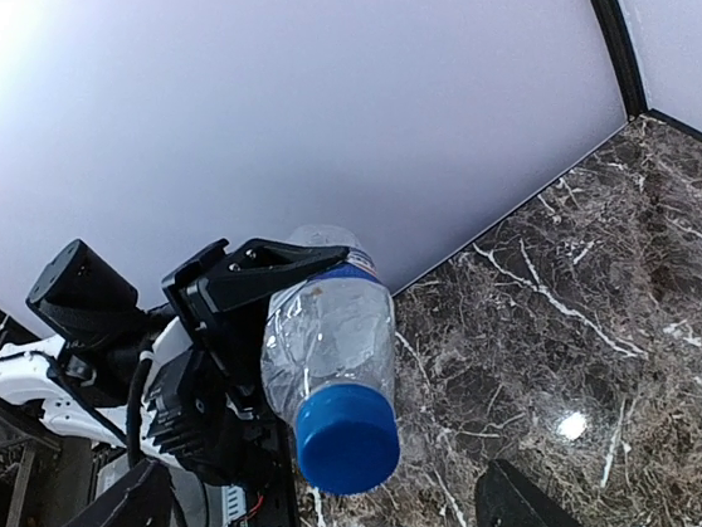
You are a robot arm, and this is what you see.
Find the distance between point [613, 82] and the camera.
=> 22 inches
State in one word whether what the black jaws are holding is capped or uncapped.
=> Capped
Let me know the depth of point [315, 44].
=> 18 inches
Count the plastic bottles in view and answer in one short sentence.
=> There is one plastic bottle.
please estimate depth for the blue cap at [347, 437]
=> 5 inches
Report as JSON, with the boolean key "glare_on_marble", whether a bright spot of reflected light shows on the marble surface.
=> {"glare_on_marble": true}
